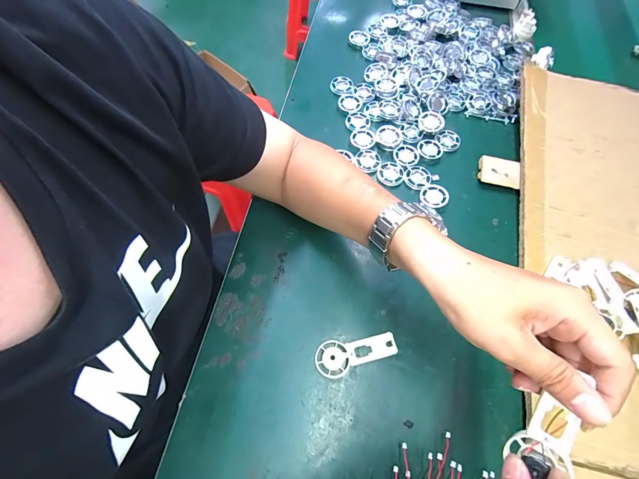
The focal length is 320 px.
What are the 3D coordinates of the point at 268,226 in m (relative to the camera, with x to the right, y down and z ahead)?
(-0.070, -0.017, 0.439)

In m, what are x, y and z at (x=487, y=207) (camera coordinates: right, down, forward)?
(0.246, -0.046, 0.468)

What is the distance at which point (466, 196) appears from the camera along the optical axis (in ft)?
1.549

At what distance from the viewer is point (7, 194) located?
169mm

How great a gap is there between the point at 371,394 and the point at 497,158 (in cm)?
38.5

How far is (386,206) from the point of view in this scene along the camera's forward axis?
0.282 m

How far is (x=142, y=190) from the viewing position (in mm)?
239

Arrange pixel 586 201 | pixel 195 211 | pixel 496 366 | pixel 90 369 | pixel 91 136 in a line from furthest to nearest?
1. pixel 586 201
2. pixel 496 366
3. pixel 195 211
4. pixel 90 369
5. pixel 91 136

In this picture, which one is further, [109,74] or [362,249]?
[362,249]

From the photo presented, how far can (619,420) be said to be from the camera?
1.123 ft

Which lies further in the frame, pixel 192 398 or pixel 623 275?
pixel 623 275

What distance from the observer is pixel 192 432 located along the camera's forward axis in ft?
1.088

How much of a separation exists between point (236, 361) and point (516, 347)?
28.3cm

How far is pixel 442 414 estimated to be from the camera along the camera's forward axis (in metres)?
0.352

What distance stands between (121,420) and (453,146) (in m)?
0.526

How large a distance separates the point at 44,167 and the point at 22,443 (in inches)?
5.99

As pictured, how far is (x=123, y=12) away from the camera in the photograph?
0.732ft

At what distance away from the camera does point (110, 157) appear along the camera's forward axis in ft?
0.703

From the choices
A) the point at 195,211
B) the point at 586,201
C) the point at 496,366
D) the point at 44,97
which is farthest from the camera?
the point at 586,201

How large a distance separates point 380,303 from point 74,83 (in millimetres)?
352

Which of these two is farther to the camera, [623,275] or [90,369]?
[623,275]

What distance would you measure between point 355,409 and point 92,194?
318 mm

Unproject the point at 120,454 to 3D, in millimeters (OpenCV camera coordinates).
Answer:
(-160, 173, 256)
